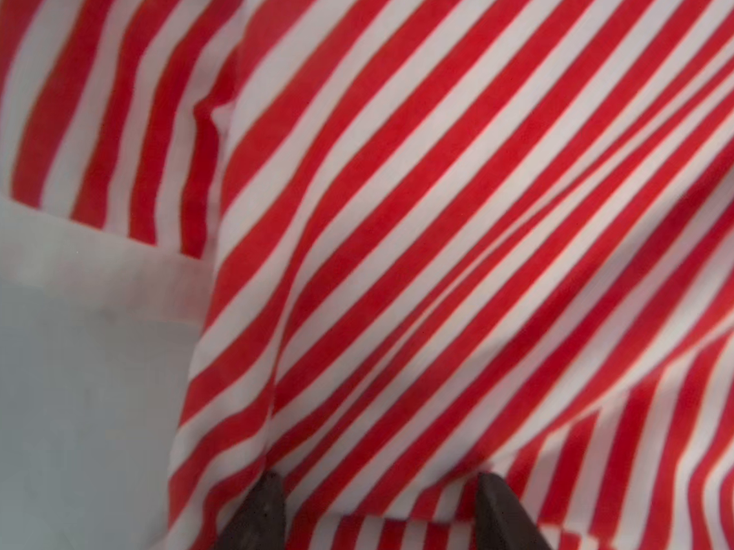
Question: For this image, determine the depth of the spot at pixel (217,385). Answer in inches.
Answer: 3.1 inches.

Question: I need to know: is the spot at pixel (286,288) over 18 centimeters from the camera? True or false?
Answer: false

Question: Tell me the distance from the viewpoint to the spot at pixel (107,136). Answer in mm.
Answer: 83 millimeters or so.

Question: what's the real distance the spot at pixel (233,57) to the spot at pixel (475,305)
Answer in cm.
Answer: Around 6.6 centimeters, point to point.

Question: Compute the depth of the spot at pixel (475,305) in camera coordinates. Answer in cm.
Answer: Estimated at 9.1 centimeters.

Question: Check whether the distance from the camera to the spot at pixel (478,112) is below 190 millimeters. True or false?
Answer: true

